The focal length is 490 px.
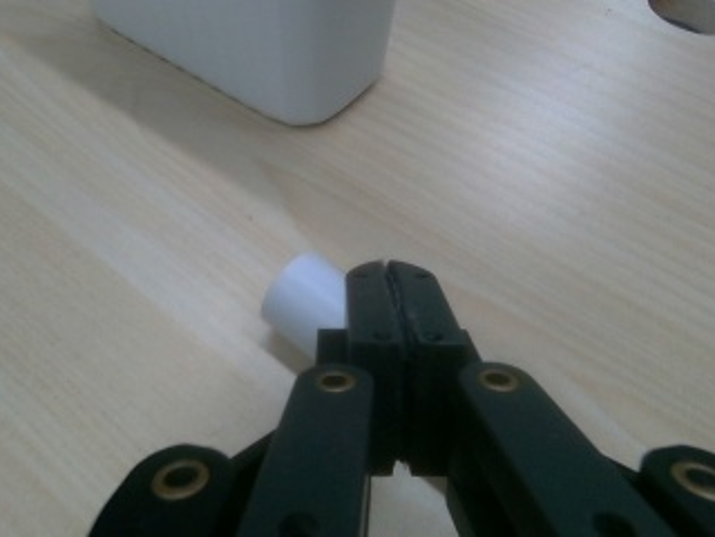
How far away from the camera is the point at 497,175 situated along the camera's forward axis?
20.7cm

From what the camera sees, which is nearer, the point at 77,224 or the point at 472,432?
the point at 472,432

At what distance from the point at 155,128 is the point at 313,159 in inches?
2.71

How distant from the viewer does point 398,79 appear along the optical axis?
9.25 inches

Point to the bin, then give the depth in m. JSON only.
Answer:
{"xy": [251, 50], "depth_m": 0.180}

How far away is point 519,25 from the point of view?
0.887 feet

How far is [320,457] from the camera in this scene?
0.056m

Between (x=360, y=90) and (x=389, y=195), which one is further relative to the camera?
(x=360, y=90)

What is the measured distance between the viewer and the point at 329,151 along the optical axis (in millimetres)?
205

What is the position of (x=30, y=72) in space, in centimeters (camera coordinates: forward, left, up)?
(21.3, 14.8, 8.9)

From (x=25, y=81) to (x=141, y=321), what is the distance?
13.8 centimetres

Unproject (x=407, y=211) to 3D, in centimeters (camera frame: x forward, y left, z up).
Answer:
(19.2, -2.0, 2.2)

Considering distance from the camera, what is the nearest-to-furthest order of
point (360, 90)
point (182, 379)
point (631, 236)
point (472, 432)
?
point (472, 432) → point (182, 379) → point (631, 236) → point (360, 90)

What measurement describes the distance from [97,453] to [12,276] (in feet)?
0.232

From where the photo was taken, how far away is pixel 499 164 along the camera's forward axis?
211 mm

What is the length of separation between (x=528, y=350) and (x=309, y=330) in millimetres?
79

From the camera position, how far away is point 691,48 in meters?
0.274

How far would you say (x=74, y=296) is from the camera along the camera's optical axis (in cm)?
15.8
